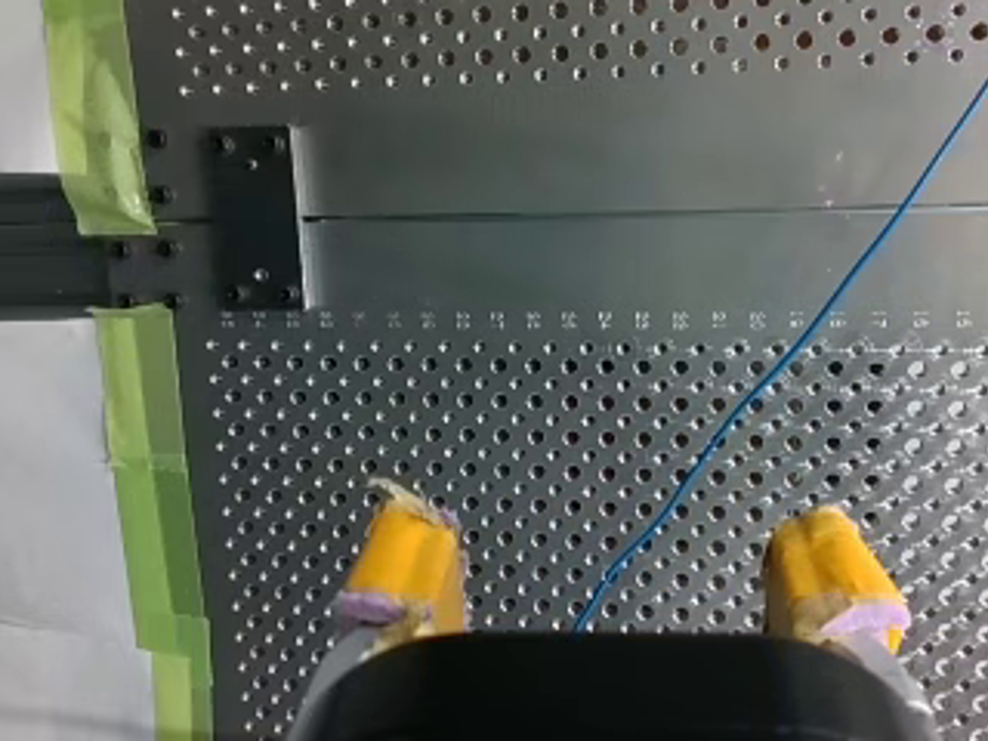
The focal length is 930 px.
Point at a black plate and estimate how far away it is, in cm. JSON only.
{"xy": [254, 217], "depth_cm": 51.3}
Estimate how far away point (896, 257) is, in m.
0.460
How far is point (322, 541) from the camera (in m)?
0.549
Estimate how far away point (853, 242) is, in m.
0.462
